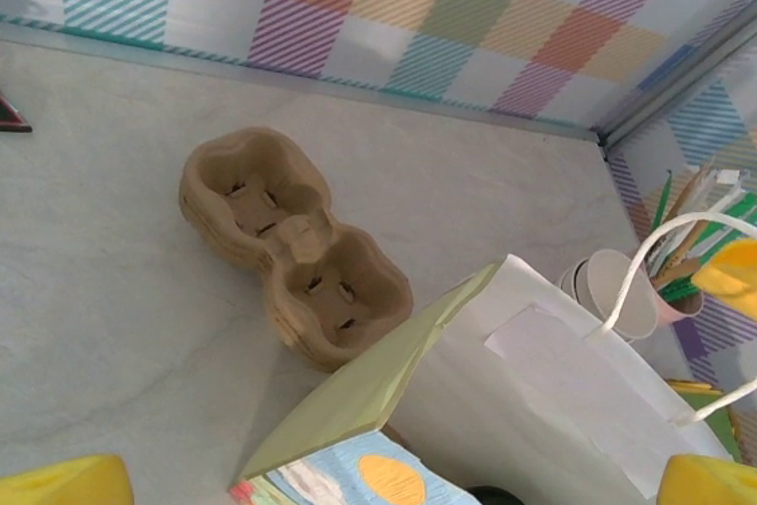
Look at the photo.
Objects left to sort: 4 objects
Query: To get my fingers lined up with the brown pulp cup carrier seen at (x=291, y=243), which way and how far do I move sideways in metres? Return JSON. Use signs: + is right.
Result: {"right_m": -0.078}
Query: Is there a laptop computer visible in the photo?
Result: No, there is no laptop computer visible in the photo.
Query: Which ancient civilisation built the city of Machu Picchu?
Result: Machu Picchu was built by the Inca civilisation in the fifteenth century.
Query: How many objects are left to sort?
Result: 4 objects
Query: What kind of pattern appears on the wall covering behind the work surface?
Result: Multicoloured checks with diagonal stripes
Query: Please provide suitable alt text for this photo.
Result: A brown moulded carrier rests on a pale surface beside a paper bag with white handles, with cups and a colourful checked wall covering in the background.
